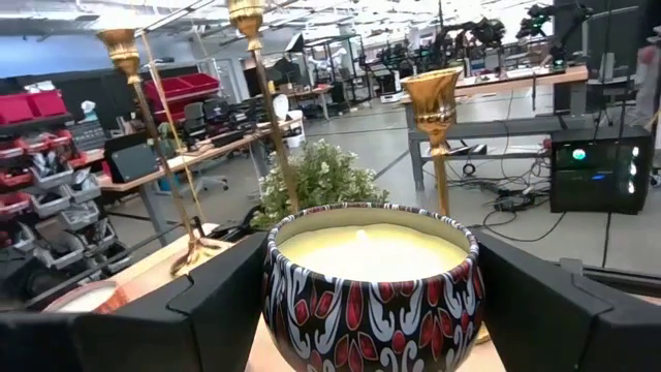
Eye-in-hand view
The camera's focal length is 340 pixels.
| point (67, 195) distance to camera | 1.84 m |
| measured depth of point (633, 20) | 2.57 m |
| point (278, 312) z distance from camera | 0.08 m |
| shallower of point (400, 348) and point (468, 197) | point (400, 348) |
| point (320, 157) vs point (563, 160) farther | point (563, 160) |
